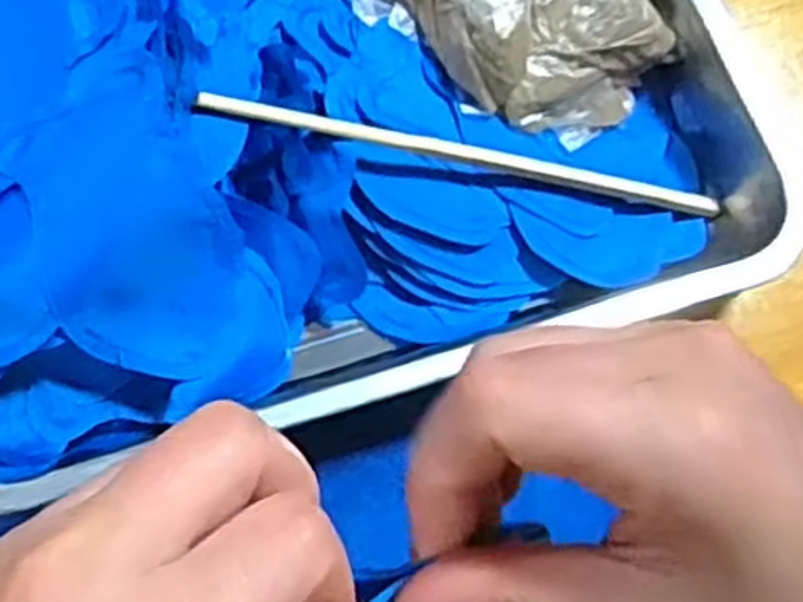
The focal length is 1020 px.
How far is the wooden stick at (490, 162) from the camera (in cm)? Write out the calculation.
Opposite edges: (193, 100), (721, 210)
Real span ≈ 21.1 cm
Span in pixels = √((721 − 193)² + (210 − 100)²) = 539 px
Depth = focal length × real span / span in pixels = 1020 × 21.1 / 539 = 39.9 cm
